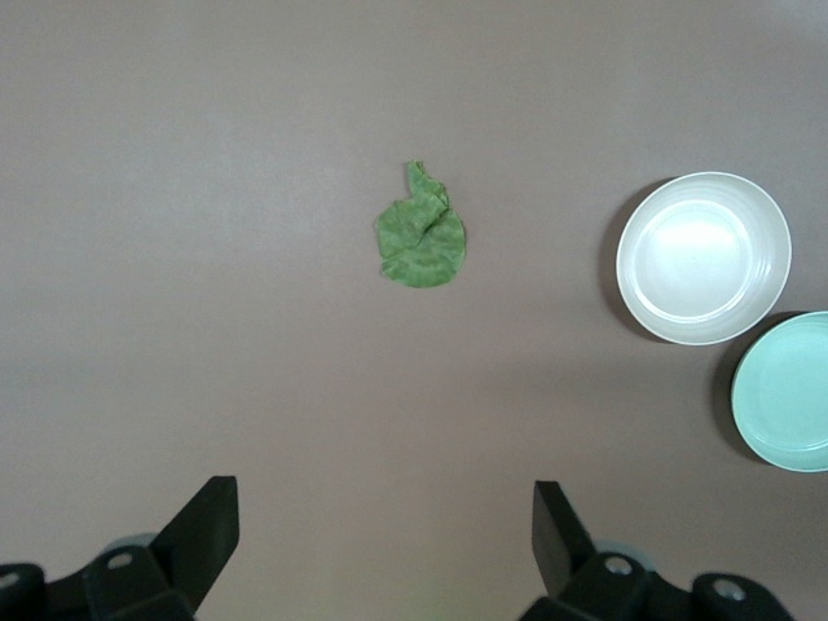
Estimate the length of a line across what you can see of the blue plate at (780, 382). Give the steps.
True span ≈ 17.5 cm
Opposite edges: (779, 325), (779, 466)
Apparent span = 466 - 325 = 141 px
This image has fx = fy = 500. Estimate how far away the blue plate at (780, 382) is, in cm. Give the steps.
Distance = focal length · true span / apparent span = 500 · 17.5 / 141 = 62.1 cm
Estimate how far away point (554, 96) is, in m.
0.567
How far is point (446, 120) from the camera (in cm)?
57.4
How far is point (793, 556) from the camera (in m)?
0.646
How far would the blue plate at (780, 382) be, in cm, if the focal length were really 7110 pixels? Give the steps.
Distance = focal length · true span / apparent span = 7110 · 17.5 / 141 = 882.4 cm
